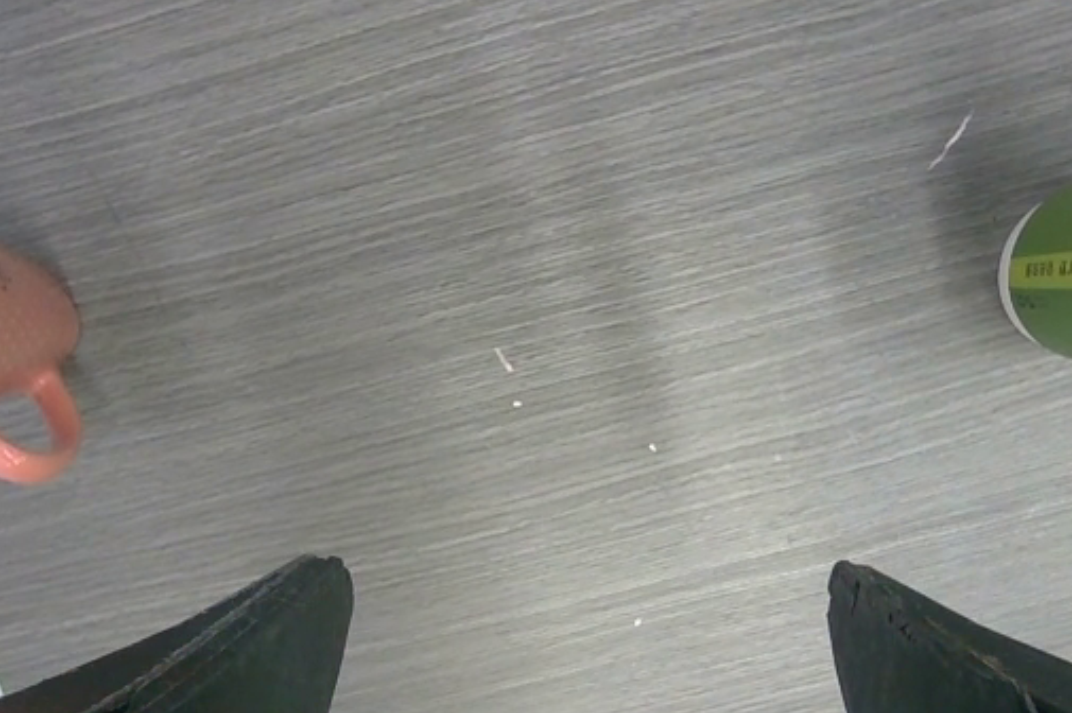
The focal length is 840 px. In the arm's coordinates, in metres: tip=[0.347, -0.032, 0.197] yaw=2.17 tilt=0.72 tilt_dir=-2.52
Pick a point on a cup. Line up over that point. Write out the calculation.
Cup: pixel (1, 321)
Going straight down, the gripper lands at: (597, 443)
Gap right in the picture ≈ -0.189 m
Gap up in the picture ≈ 0.046 m
Picture right, in the arm's axes = (cos(yaw), sin(yaw)) = (cos(2.17), sin(2.17)) = (-0.564, 0.826)
Picture up, in the arm's axes = (-sin(yaw), cos(yaw)) = (-0.826, -0.564)
Move = gap right · picture right + gap up · picture up = -0.189 · (-0.564, 0.826) + 0.046 · (-0.826, -0.564) = (0.069, -0.182) m
Target = tip + move = (0.347, -0.032) + (0.069, -0.182) = (0.416, -0.214) m
Distance to move = √(0.069² + (-0.182)²) = 0.195 m
Lined up before moving (within 0.02 m)? 0.195 ≥ 0.02, so no
